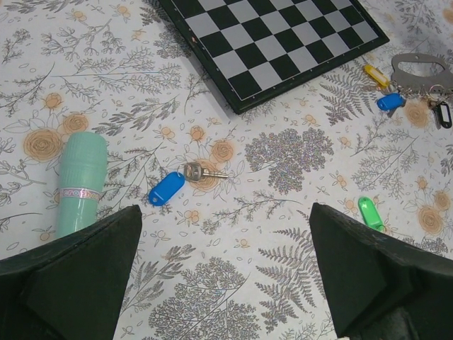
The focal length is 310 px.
In a frame centered on the blue key at (171,183) with image x pointing right, is the x coordinate of the long mint-green cylinder at (84,154) negative or positive? negative
Of two statements, 'the long mint-green cylinder at (84,154) is left of the centre' and 'the long mint-green cylinder at (84,154) is right of the centre', which is false, the second or the first? the second
Quick one, camera's view: which side of the blue key at (171,183) is closer to the gripper, right or left? right
